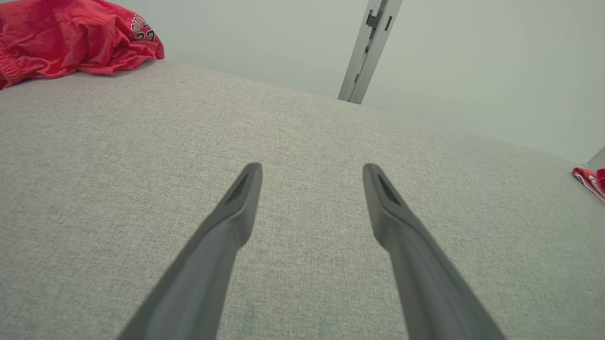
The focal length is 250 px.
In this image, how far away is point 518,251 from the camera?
9.57 inches

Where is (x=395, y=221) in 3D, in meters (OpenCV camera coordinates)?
(0.029, 0.016, 0.077)

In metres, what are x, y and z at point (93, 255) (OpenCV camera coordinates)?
(-0.137, 0.056, 0.162)

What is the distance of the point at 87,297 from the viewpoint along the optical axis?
0.15 m

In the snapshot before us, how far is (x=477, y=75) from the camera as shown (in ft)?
2.32

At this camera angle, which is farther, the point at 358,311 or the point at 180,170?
the point at 180,170

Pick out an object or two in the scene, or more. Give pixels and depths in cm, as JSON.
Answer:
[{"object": "garment", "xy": [62, 31], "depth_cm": 29.2}]

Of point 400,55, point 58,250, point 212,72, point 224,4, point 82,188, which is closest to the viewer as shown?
point 58,250

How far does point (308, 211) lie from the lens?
0.734ft

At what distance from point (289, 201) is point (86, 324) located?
0.15 meters

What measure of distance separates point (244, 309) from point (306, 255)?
0.06 metres

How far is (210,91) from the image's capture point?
35.4cm

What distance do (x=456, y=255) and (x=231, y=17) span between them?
688mm

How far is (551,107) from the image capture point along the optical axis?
0.77 metres

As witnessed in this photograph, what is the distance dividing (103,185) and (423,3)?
29.50 inches

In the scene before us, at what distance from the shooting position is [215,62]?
2.251ft

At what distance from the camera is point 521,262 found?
0.764 feet

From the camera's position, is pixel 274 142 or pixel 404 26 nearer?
pixel 274 142
